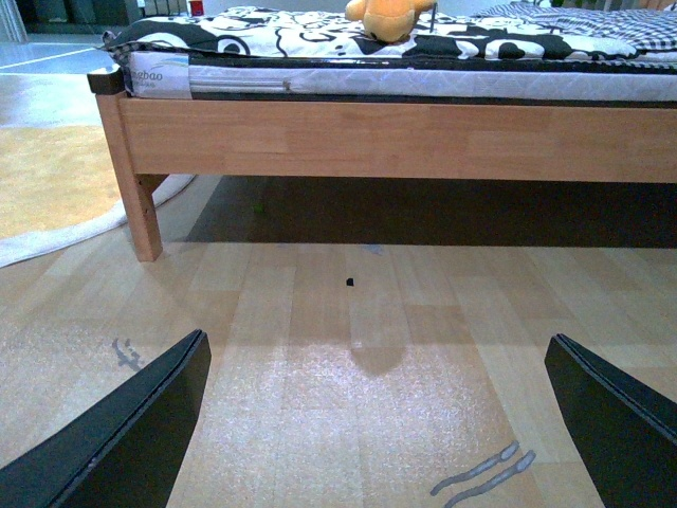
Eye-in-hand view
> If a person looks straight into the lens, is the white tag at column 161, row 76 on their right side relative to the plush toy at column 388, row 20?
yes
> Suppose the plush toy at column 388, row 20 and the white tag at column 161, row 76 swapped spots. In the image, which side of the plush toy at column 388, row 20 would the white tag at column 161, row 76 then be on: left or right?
right
